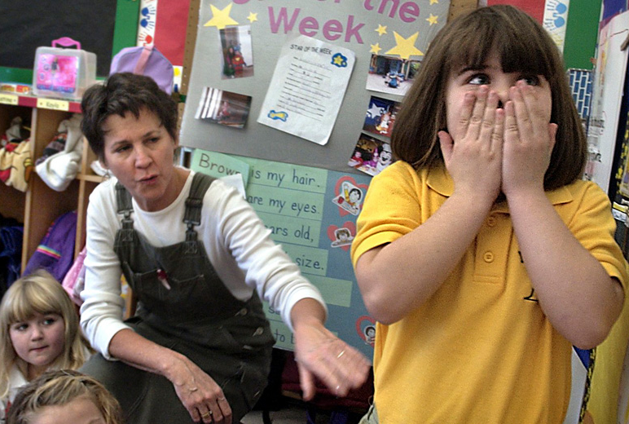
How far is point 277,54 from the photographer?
2.58 meters

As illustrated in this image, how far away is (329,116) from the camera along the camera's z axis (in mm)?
2505

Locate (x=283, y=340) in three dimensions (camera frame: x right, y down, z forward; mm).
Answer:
(-120, 494, 2598)

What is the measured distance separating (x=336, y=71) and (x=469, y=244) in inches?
66.2

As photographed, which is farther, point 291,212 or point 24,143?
point 24,143

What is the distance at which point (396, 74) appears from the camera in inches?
95.8

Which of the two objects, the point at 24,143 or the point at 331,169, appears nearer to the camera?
the point at 331,169

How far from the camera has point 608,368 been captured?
4.39 ft

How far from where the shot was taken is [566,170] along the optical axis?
3.32ft

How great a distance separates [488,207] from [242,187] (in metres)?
1.78

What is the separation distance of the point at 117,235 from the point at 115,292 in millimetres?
163

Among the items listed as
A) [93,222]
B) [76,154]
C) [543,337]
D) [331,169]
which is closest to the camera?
[543,337]

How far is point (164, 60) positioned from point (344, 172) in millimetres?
1012

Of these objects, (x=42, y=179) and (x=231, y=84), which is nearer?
(x=231, y=84)

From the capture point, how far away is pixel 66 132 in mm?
3409

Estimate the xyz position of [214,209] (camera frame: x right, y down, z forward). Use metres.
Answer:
(-0.26, -0.01, 1.78)

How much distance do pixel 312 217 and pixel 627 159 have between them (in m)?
1.35

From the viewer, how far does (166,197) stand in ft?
5.96

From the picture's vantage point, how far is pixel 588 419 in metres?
1.45

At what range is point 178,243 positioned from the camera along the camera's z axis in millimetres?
1787

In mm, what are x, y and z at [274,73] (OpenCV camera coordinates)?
(-155, -532, 2584)

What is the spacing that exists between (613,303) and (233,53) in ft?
6.64

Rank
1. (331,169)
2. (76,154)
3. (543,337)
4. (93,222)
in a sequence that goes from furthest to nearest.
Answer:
(76,154)
(331,169)
(93,222)
(543,337)
